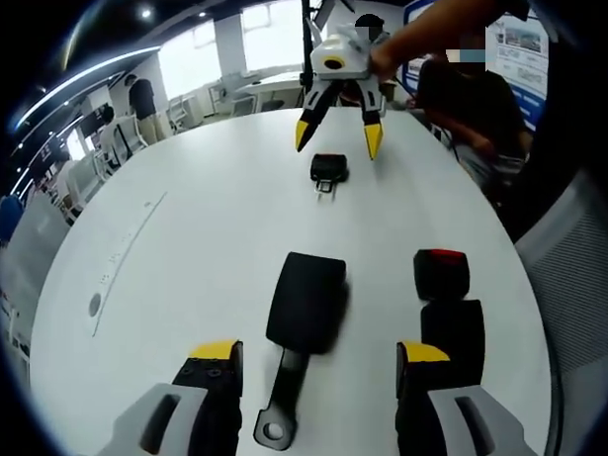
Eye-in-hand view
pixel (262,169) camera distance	32.9 cm
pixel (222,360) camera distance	7.5 cm
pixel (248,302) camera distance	17.4 cm
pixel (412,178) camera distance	27.8 cm
